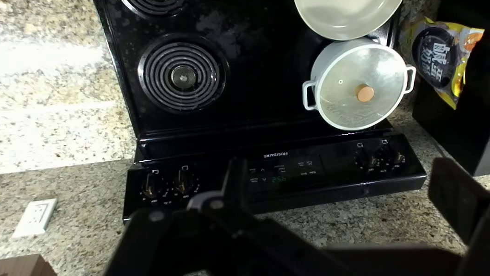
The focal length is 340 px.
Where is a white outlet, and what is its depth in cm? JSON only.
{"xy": [37, 213], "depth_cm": 85.5}
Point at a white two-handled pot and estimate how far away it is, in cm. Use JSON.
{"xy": [362, 77], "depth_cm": 86.3}
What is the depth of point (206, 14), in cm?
78.5
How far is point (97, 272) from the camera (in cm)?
73.3
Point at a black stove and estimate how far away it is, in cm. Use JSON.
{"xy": [214, 45], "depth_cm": 83.0}
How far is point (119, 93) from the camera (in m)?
0.912
